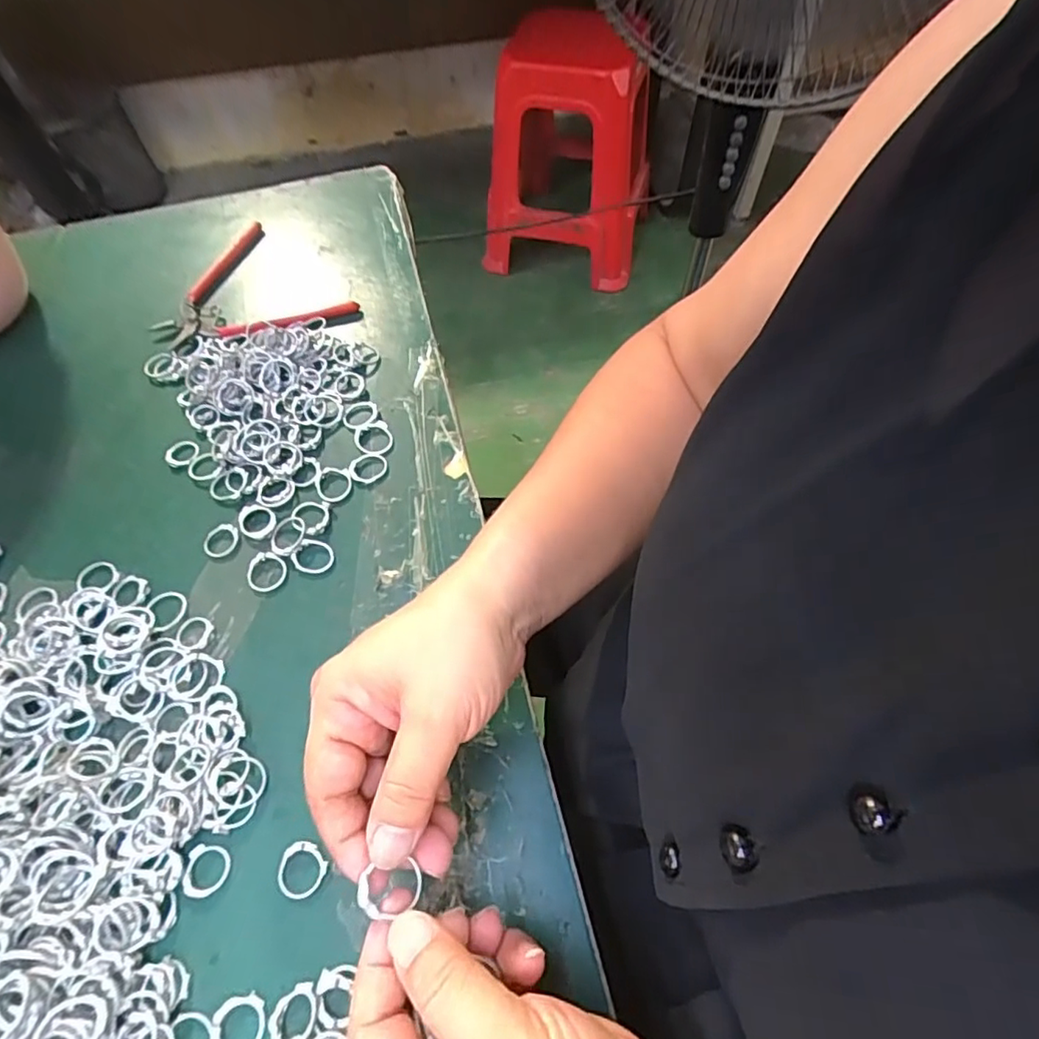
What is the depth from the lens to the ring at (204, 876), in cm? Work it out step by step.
Edges: (204, 843), (204, 899)
Real size across the view ~ 2.5 cm
Apparent size = 899 - 843 = 56 px
Focal length ~ 580 px
Distance from the camera = focal length * real size / apparent size = 580 * 2.5 / 56 = 25.9 cm
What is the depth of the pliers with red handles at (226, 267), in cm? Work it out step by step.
Edges: (259, 220), (152, 332)
Real size across the view ~ 11.7 cm
Apparent size = sqrt((259 - 152)**2 + (332 - 220)**2) = 155 px
Distance from the camera = focal length * real size / apparent size = 580 * 11.7 / 155 = 43.8 cm
